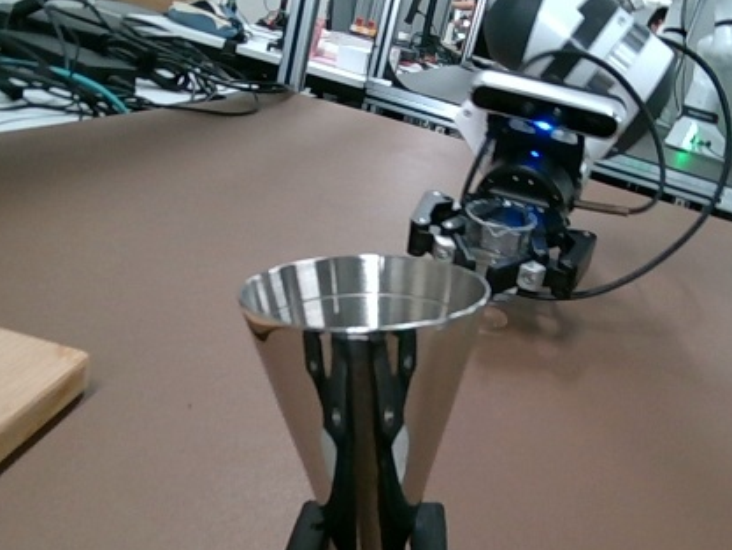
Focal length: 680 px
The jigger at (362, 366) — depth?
around 11.6 centimetres

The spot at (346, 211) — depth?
around 66.7 centimetres

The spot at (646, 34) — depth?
around 47.6 centimetres

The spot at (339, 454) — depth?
around 12.5 centimetres

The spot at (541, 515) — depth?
around 29.9 centimetres

